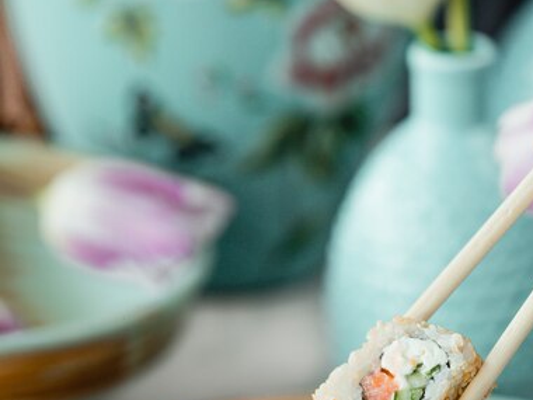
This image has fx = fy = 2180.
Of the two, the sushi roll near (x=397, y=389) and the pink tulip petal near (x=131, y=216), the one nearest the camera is the sushi roll.
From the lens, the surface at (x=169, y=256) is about 73.4 cm away.
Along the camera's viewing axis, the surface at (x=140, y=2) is 76.8 cm out.
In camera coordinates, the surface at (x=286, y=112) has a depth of 79.9 cm.
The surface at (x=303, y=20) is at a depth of 77.8 cm.
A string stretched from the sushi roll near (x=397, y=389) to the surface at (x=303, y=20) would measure 30.9 cm.
